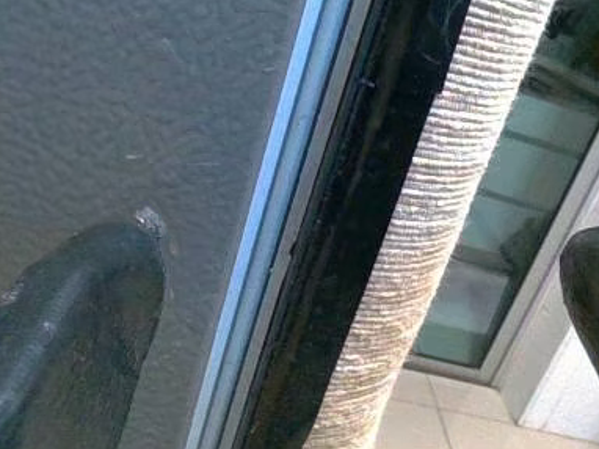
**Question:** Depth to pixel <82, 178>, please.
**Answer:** around 111 millimeters

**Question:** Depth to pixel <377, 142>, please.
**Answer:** around 103 millimeters

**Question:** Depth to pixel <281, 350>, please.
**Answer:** around 125 millimeters

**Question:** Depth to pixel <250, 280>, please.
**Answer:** around 121 millimeters

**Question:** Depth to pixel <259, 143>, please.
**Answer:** around 109 millimeters

